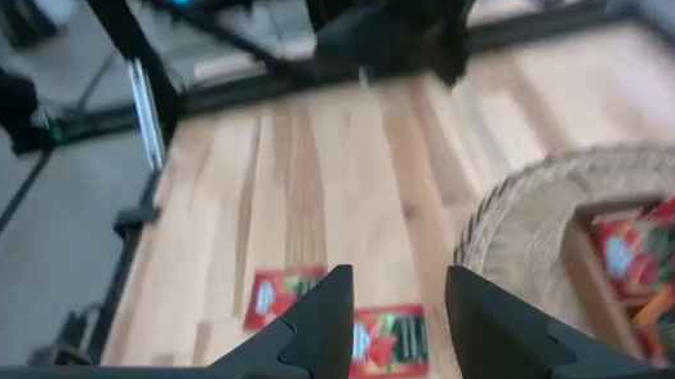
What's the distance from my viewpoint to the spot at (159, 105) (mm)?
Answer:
Looks like 661 mm.
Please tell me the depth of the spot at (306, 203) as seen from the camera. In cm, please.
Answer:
Around 50.2 cm.
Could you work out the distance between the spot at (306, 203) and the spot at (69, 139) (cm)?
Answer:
About 47.1 cm, straight-line.
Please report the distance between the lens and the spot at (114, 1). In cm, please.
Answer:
Depth: 57.3 cm.
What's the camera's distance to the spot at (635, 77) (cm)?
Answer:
Estimated at 52.9 cm.
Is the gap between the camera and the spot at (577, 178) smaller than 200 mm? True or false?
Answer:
False
